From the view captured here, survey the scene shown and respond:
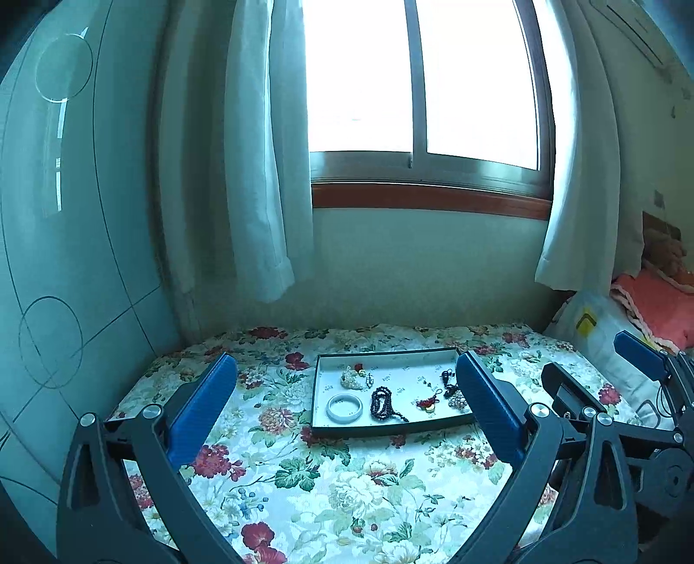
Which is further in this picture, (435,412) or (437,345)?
(437,345)

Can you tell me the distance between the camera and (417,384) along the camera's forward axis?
0.527 meters

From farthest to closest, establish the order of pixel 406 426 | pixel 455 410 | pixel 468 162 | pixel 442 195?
pixel 468 162
pixel 442 195
pixel 455 410
pixel 406 426

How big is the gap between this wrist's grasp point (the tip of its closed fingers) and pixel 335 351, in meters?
0.571

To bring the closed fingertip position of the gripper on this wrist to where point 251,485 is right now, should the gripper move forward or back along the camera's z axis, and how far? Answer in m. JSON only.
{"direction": "forward", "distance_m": 0.172}

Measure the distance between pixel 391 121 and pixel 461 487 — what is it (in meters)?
0.956

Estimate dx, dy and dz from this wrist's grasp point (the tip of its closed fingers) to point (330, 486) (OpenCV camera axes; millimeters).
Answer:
(-24, 275, 184)

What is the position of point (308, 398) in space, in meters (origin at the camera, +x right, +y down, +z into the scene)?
(-0.078, 0.239, 0.500)

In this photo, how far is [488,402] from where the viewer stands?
82 millimetres

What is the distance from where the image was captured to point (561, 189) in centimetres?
53.5

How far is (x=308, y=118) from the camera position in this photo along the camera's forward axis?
57.6 cm

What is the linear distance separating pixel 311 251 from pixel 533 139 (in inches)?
36.54

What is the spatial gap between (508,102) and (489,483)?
3.674 feet

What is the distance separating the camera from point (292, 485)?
12.30 inches

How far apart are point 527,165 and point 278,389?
42.91 inches

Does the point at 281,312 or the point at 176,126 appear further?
the point at 281,312

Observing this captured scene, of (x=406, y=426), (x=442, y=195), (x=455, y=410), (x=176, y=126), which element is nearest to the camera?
(x=406, y=426)

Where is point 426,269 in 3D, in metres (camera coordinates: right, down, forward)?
(0.240, -0.032, 0.786)

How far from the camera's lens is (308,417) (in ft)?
1.486

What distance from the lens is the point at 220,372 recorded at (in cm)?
10.0

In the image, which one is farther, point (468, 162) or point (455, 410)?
point (468, 162)

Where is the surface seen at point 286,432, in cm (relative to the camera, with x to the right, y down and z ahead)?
(-10.7, 27.3, 41.5)

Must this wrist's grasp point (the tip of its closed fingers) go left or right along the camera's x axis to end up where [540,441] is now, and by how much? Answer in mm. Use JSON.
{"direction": "right", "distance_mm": 56}

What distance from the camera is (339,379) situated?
21.86 inches

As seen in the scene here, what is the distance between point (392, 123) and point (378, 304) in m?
0.590

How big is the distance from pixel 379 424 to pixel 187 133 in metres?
0.796

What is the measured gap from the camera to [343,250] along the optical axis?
0.769m
